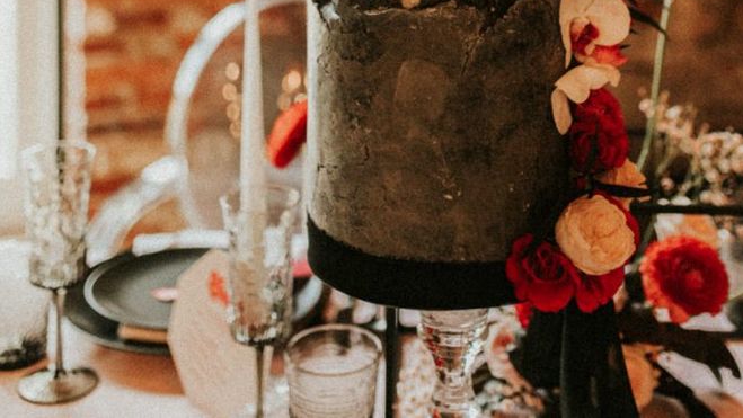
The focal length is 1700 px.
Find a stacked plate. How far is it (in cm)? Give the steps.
Position in the image: (149, 298)
Endpoints: (65, 304), (320, 284)
Apparent size = √((320 − 65)² + (304 − 284)²) = 256 px
True size ≈ 24.5 cm
Distance from the camera = focal length × true size / apparent size = 1700 × 24.5 / 256 = 162.7 cm
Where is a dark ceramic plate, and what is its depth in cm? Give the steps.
Position in the image: (177, 257)
Endpoints: (67, 309), (324, 288)
Apparent size = √((324 − 67)² + (309 − 288)²) = 258 px
True size ≈ 24.4 cm
Distance from the camera = focal length × true size / apparent size = 1700 × 24.4 / 258 = 160.8 cm
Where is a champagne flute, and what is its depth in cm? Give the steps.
Position in the image: (56, 252)
Endpoints: (56, 403), (61, 140)
Apparent size = √((61 − 56)² + (403 − 140)²) = 263 px
True size ≈ 23.4 cm
Distance from the camera = focal length × true size / apparent size = 1700 × 23.4 / 263 = 151.3 cm
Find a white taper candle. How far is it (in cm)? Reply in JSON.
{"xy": [251, 101], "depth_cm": 139.3}
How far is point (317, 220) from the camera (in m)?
1.309
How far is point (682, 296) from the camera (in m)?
1.436
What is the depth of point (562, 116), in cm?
127.7
